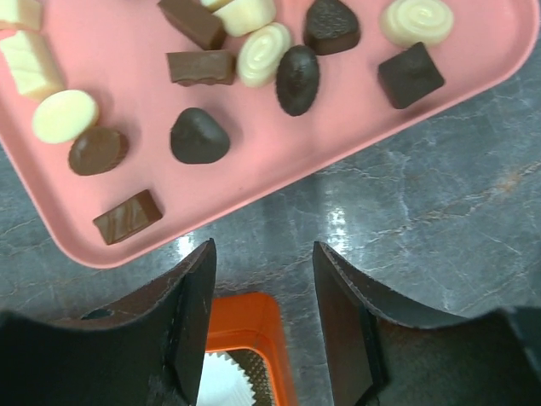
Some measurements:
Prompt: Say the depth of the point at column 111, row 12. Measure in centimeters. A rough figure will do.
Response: ~20 centimeters.

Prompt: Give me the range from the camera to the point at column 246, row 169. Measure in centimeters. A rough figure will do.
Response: ~21 centimeters.

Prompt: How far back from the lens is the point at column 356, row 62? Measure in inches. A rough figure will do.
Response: ~8 inches.

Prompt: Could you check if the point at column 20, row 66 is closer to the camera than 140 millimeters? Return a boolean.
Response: False

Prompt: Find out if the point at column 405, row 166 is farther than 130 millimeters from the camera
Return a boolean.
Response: True

